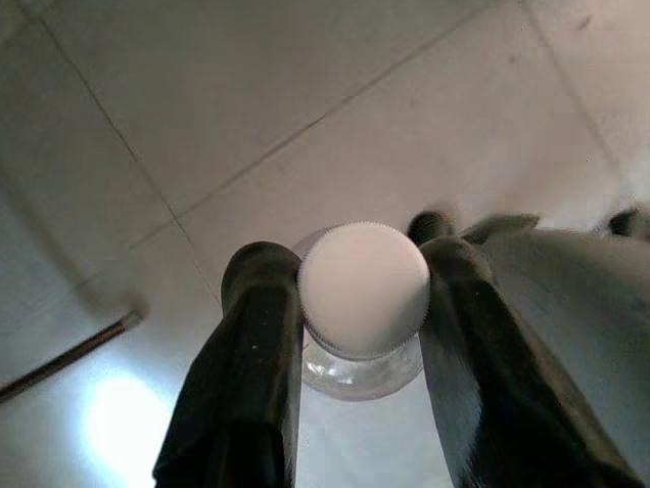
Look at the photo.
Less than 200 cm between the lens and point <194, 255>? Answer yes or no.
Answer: yes
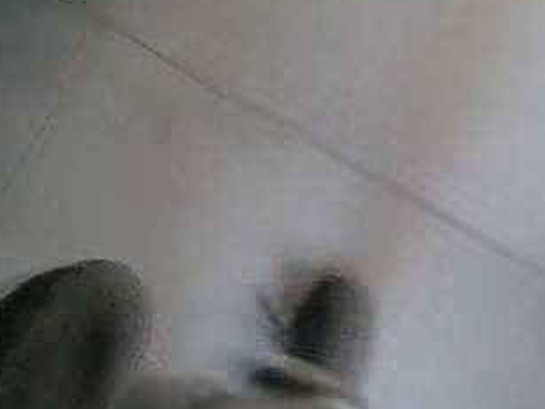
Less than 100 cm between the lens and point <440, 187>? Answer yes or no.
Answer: yes
